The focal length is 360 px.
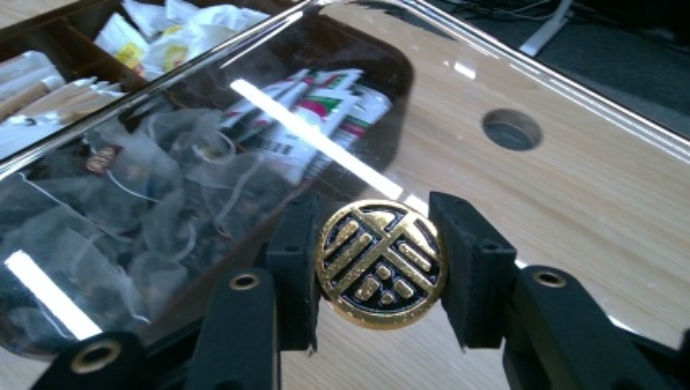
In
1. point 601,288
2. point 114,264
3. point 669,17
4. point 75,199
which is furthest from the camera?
point 669,17

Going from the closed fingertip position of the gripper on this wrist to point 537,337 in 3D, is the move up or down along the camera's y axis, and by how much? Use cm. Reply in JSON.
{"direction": "down", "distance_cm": 1.7}

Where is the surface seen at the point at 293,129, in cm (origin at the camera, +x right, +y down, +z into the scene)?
(-3.2, -4.2, 22.5)

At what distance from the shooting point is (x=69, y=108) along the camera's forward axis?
216 millimetres

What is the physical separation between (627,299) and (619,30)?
2002mm

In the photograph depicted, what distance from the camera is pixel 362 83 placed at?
0.256 metres

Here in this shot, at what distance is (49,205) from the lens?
0.174 m

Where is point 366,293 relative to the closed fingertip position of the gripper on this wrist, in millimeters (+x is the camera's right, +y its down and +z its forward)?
(-3, 17, -28)

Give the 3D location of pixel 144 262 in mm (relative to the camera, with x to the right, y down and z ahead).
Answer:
(-91, 31, 159)

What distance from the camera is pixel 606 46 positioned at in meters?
1.566

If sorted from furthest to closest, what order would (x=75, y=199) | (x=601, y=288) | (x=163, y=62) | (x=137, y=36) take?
(x=137, y=36) > (x=163, y=62) > (x=601, y=288) > (x=75, y=199)

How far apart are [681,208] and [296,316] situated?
31.0cm

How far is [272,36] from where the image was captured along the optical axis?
276 millimetres

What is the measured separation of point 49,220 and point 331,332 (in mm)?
152

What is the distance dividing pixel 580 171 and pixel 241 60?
10.68 inches

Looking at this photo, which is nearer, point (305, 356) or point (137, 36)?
point (305, 356)

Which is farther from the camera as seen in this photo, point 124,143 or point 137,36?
point 137,36

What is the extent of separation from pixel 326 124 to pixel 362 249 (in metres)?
0.143

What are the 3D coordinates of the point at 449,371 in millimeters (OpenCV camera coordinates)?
(56, 94, 187)

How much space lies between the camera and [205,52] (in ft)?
0.860

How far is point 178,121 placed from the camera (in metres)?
0.206

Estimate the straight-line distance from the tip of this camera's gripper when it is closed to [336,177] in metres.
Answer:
0.098

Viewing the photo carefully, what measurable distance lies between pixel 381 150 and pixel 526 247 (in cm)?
11.5

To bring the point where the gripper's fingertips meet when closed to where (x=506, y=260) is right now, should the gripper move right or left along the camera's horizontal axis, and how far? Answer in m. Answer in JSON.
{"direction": "right", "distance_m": 0.024}

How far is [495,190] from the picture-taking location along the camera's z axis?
25.7cm

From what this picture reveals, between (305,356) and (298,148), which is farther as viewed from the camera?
(298,148)

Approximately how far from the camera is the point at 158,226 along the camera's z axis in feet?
0.557
